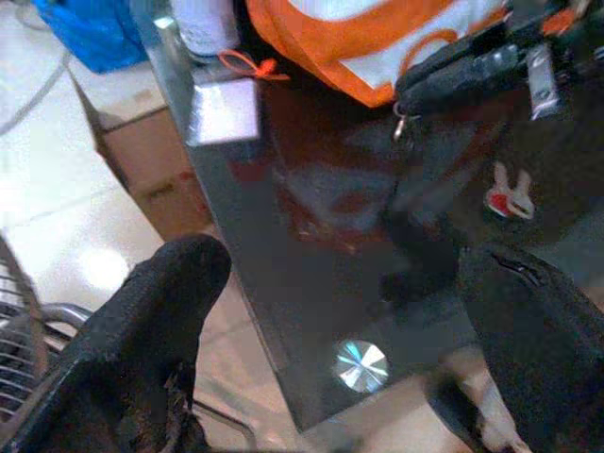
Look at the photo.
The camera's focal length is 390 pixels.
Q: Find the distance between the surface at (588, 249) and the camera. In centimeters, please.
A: around 25.0 centimeters
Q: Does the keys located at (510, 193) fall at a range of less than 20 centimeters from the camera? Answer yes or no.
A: no
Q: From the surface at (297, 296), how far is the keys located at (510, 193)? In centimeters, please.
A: around 16.0 centimeters
